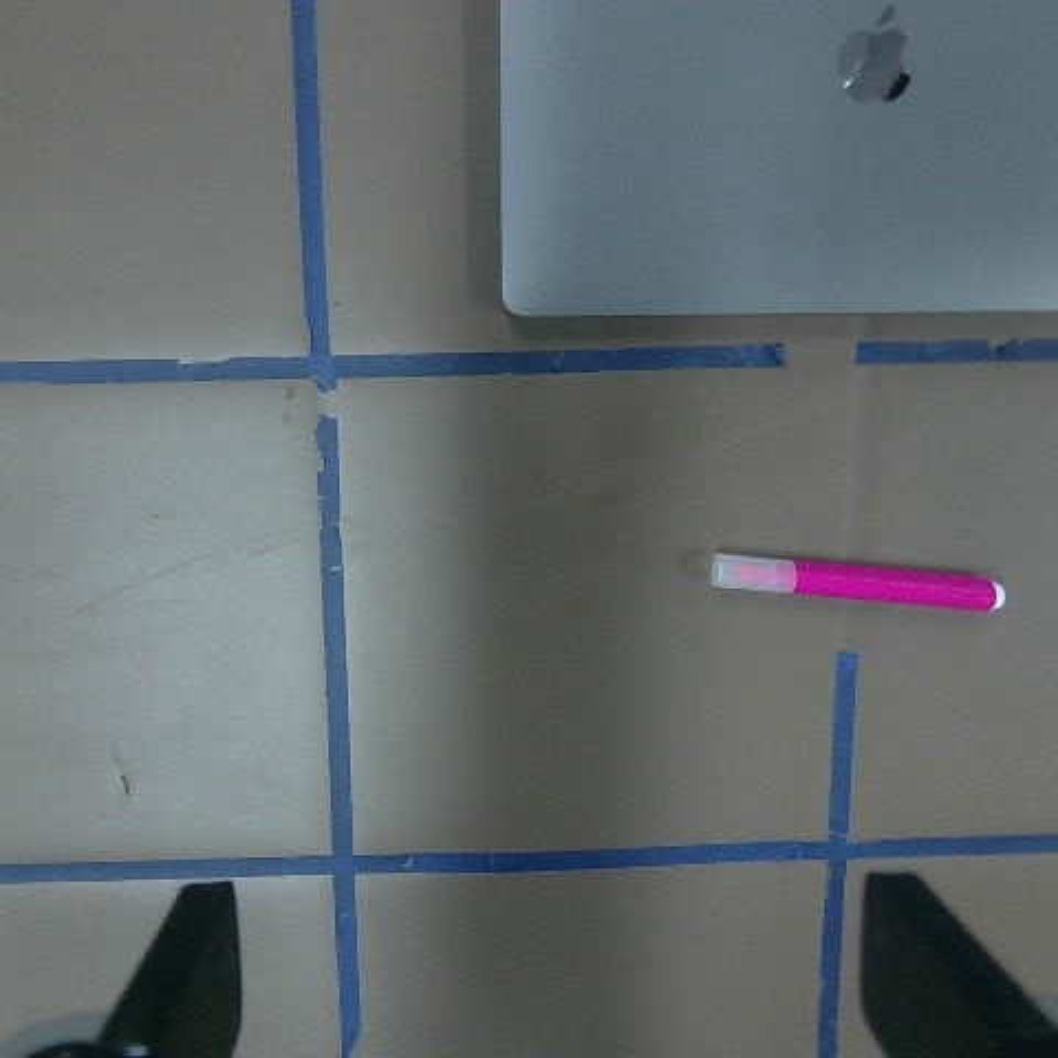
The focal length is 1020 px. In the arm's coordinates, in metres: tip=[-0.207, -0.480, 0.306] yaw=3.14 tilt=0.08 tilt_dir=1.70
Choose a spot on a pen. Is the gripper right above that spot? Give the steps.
Pen: at (856, 583)
Spot straight below the gripper: (484, 535)
Gap right in the picture ≈ 0.168 m
Gap up in the picture ≈ -0.023 m
Picture right, in the arm's axes = (cos(yaw), sin(yaw)) = (cos(3.14), sin(3.14)) = (-1.000, 0.002)
Picture up, in the arm's axes = (-sin(yaw), cos(yaw)) = (-0.002, -1.000)
Move = gap right × picture right + gap up × picture up = 0.168 × (-1.000, 0.002) + (-0.023) × (-0.002, -1.000) = (-0.168, 0.023) m
Goal = tip + move = (-0.207, -0.480) + (-0.168, 0.023) = (-0.375, -0.457) m
Length of the move = √((-0.168)² + 0.023²) = 0.170 m
Lined up (within 0.02 m)? 0.170 ≥ 0.02, so no
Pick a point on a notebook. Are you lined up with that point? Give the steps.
Notebook: at (834, 157)
Spot straight below the gripper: (484, 535)
Gap right in the picture ≈ 0.149 m
Gap up in the picture ≈ 0.162 m
Picture right, in the arm's axes = (cos(yaw), sin(yaw)) = (cos(3.14), sin(3.14)) = (-1.000, 0.002)
Picture up, in the arm's axes = (-sin(yaw), cos(yaw)) = (-0.002, -1.000)
Move = gap right × picture right + gap up × picture up = 0.149 × (-1.000, 0.002) + 0.162 × (-0.002, -1.000) = (-0.149, -0.162) m
Goal = tip + move = (-0.207, -0.480) + (-0.149, -0.162) = (-0.356, -0.642) m
Length of the move = √((-0.149)² + (-0.162)²) = 0.220 m
Lined up (within 0.02 m)? 0.220 ≥ 0.02, so no
